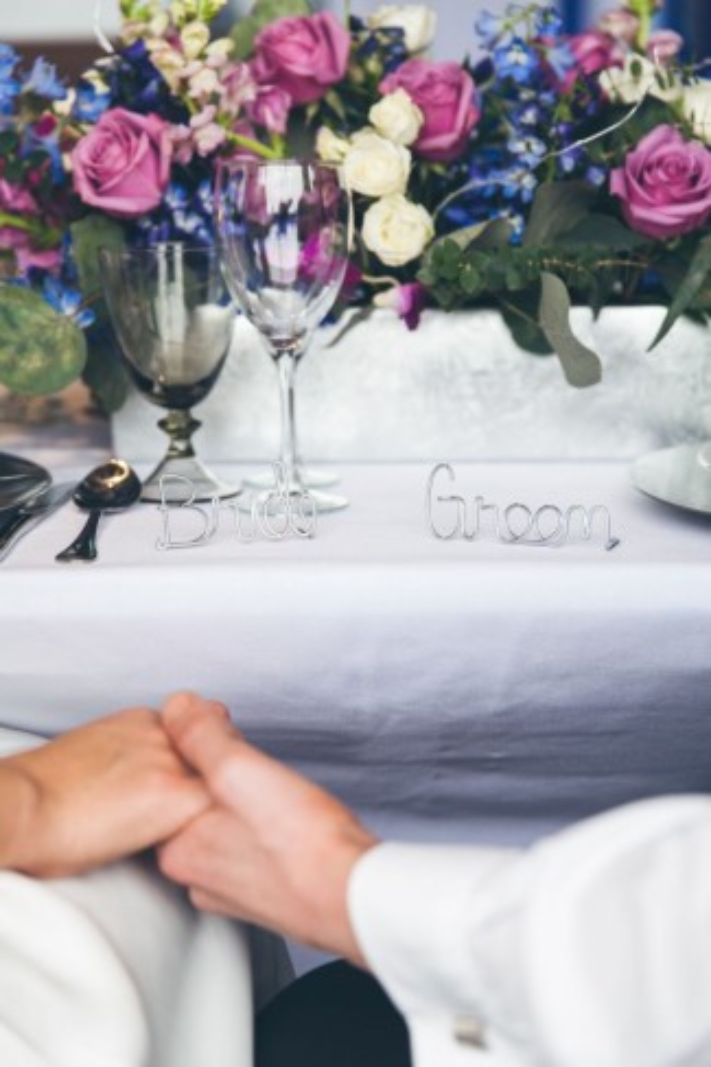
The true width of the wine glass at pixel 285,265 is 6.9 cm.
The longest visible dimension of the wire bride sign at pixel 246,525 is 8.7 cm.
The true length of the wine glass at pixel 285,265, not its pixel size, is 19.9 cm.
